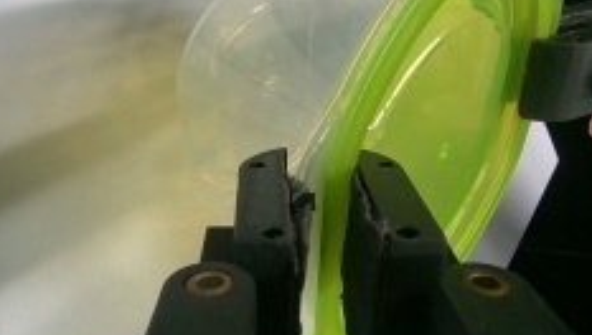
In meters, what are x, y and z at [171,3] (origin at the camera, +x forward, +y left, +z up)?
(0.192, 0.044, 0.057)

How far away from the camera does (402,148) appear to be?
17.3cm

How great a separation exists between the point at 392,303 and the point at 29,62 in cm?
12.0

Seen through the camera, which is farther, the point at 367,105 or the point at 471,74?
the point at 471,74

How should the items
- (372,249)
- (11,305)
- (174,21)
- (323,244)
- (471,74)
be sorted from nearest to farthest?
(372,249) → (323,244) → (11,305) → (471,74) → (174,21)

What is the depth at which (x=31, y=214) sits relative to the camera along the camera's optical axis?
0.449 feet

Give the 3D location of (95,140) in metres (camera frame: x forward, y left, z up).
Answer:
(0.156, 0.058, 0.008)

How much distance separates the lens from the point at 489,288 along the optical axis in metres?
0.073

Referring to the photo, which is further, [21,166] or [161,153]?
[161,153]

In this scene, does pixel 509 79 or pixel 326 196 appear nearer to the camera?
pixel 326 196

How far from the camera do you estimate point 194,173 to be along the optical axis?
178 millimetres

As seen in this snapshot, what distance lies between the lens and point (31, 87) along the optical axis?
5.74 inches

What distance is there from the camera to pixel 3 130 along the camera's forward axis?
13.7cm

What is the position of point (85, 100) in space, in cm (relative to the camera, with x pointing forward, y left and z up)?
(15.7, 6.1, 2.0)

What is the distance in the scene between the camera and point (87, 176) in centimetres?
15.1

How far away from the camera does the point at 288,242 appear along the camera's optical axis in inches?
3.08

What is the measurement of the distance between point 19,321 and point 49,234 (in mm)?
23

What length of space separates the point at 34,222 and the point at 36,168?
0.57 inches

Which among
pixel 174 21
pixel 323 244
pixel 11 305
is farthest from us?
pixel 174 21

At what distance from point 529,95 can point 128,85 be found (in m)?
0.119

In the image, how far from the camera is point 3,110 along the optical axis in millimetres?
138

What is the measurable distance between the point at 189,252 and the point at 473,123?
9.7 centimetres

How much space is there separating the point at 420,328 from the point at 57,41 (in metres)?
0.129
